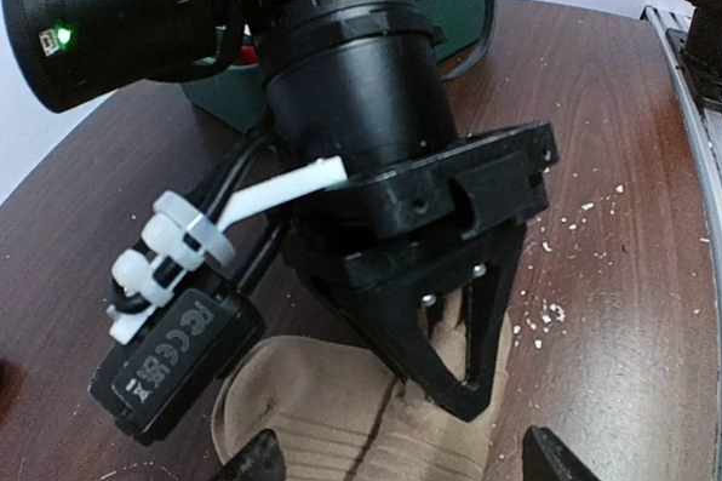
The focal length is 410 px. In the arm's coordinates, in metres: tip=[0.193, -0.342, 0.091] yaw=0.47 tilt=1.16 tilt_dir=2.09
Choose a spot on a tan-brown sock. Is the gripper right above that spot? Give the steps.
Tan-brown sock: pixel (321, 393)
Going straight down, the gripper lands at: (416, 476)
Gap right in the image ≈ -0.043 m
Gap up in the image ≈ 0.039 m
Image right, in the arm's axes = (cos(yaw), sin(yaw)) = (cos(0.47), sin(0.47)) = (0.892, 0.453)
Image up, in the arm's axes = (-sin(yaw), cos(yaw)) = (-0.453, 0.892)
Move = gap right * image right + gap up * image up = -0.043 * (0.892, 0.453) + 0.039 * (-0.453, 0.892) = (-0.056, 0.015) m
Target = tip + move = (0.193, -0.342) + (-0.056, 0.015) = (0.137, -0.327) m
Length of the move = sqrt((-0.056)^2 + 0.015^2) = 0.058 m
Lined up (within 0.02 m)? 0.058 >= 0.02, so no
